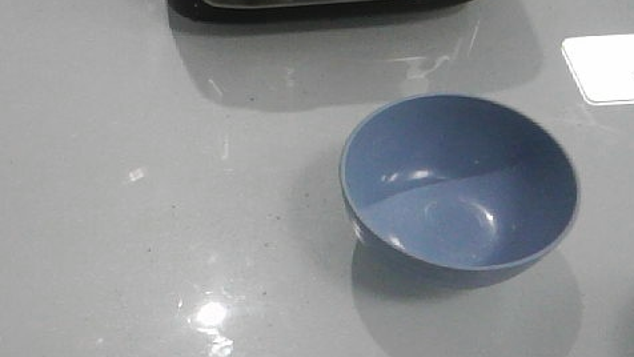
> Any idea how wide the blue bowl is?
roughly 12.9 cm
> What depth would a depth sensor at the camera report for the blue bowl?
roughly 42.9 cm
